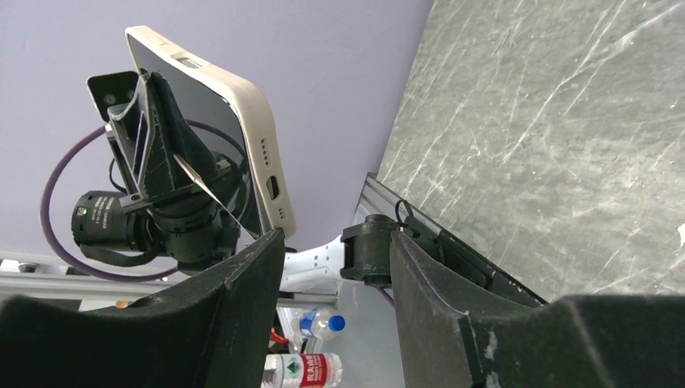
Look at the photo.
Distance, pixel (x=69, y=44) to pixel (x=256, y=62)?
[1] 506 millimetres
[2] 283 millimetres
2
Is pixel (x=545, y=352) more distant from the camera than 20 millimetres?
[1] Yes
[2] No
1
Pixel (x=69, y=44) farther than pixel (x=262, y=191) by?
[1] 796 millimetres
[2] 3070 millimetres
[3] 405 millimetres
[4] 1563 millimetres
3
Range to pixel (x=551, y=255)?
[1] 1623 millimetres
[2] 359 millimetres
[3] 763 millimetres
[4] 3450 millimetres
2
